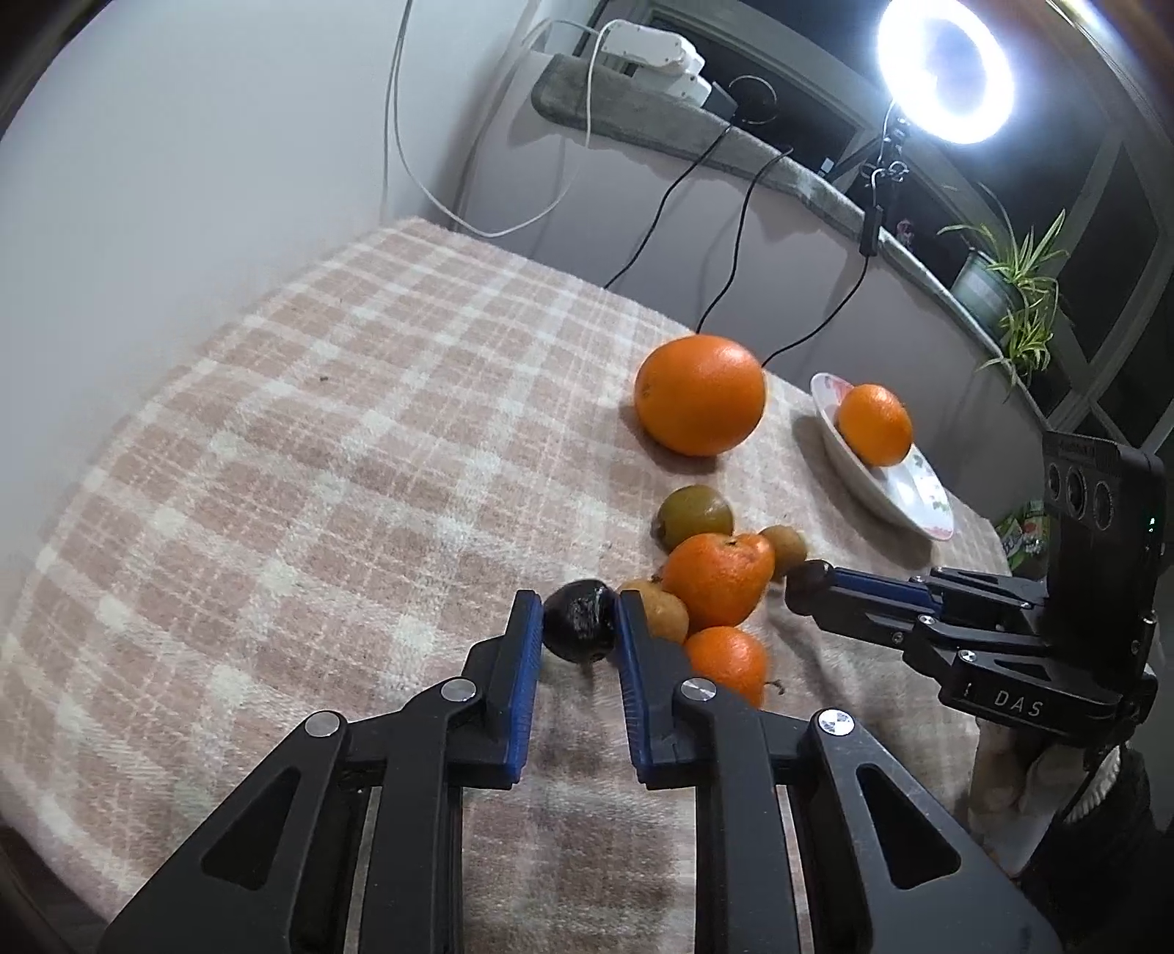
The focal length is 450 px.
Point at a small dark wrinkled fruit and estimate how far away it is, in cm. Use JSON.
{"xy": [580, 610], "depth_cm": 11.7}
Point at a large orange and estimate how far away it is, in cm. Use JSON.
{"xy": [698, 389], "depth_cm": 20.4}
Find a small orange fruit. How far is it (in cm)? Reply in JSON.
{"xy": [874, 422], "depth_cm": 29.8}
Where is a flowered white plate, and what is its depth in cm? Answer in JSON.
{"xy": [907, 494], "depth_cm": 32.4}
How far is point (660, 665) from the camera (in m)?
0.089
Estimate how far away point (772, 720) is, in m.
0.071
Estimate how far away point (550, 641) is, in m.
0.120
